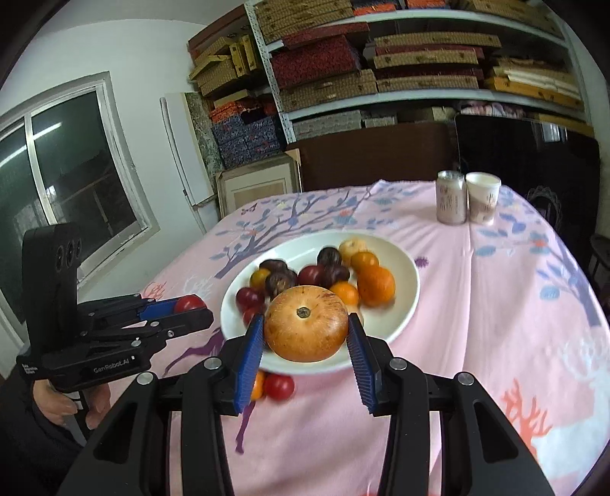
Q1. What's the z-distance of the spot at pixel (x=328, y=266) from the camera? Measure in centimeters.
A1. The spot at pixel (x=328, y=266) sits about 30.6 centimeters away.

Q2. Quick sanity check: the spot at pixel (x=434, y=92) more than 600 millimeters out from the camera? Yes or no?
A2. yes

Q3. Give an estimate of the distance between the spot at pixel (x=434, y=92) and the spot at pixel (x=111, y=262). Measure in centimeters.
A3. I'd say 191.6 centimeters.

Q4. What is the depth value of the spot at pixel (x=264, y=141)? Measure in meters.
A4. Looks like 1.387 meters.

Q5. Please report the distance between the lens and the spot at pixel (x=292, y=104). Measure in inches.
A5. Roughly 43.7 inches.

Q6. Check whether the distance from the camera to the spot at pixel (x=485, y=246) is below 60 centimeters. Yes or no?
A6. yes

